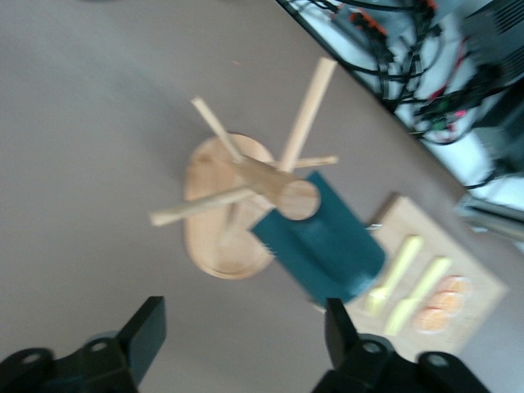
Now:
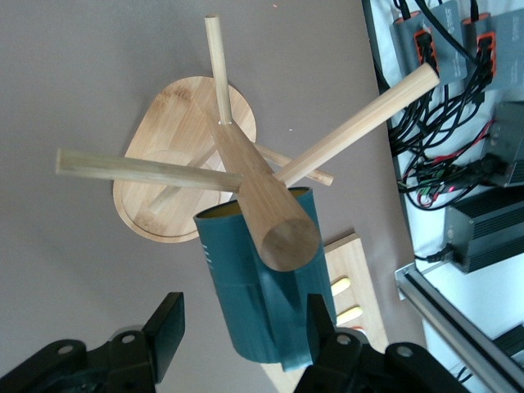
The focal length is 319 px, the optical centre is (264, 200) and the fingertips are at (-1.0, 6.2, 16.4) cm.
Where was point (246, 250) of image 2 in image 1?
[285, 227]
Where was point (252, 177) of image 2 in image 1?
[264, 178]
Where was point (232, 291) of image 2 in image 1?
[296, 264]
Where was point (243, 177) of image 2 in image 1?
[260, 182]
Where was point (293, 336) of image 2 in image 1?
[341, 266]
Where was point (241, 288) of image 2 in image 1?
[299, 258]
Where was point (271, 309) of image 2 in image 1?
[319, 255]
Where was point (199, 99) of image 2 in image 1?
[217, 155]
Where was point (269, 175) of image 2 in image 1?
[273, 171]
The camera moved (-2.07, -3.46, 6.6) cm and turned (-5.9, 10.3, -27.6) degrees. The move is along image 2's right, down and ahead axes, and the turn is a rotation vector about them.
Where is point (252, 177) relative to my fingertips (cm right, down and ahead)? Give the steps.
Same point in image 1: (264, 178)
Lens distortion: small
Corrected for the turn = (264, 178) rotated by (5.9, -10.3, 27.6) degrees = (226, 134)
Disparity in y = 134 − 177 = -43 px
Pixels from centre = 134 − 200 = -66 px
Depth = (focal length × move down − pixels from centre × move ahead) / disparity = (319 × (-3.46) − (-66) × 6.6) / (-43) = (-1103.74 − (-435.6)) / (-43) = -668.14 / (-43) = 15.5 cm
Right of the camera = (x − centre x) × depth / focal length = (252 − 264) × 15.5 / 319 = -0.6 cm
Down from the camera = (y − centre y) × depth / focal length = (177 − 200) × 15.5 / 319 = -1.1 cm
From the fingertips = (right, down, depth) − fingertips = (-0.6, -1.1, 15.5) − (-1.0, 6.2, 16.4) = (0.4, -7.3, -0.9) cm
Would the fingertips close on that exact spot? no
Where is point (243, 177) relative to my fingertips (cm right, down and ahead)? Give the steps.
Same point in image 1: (260, 182)
Lens distortion: small
Corrected for the turn = (260, 182) rotated by (5.9, -10.3, 27.6) degrees = (221, 136)
Disparity in y = 136 − 177 = -41 px
Pixels from centre = 136 − 200 = -64 px
Depth = (focal length × move down − pixels from centre × move ahead) / disparity = (319 × (-3.46) − (-64) × 6.6) / (-41) = (-1103.74 − (-422.4)) / (-41) = -681.34 / (-41) = 16.6 cm
Right of the camera = (x − centre x) × depth / focal length = (243 − 264) × 16.6 / 319 = -1.1 cm
Down from the camera = (y − centre y) × depth / focal length = (177 − 200) × 16.6 / 319 = -1.2 cm
From the fingertips = (right, down, depth) − fingertips = (-1.1, -1.2, 16.6) − (-1.0, 6.2, 16.4) = (-0.1, -7.4, 0.2) cm
Would the fingertips close on that exact spot? no
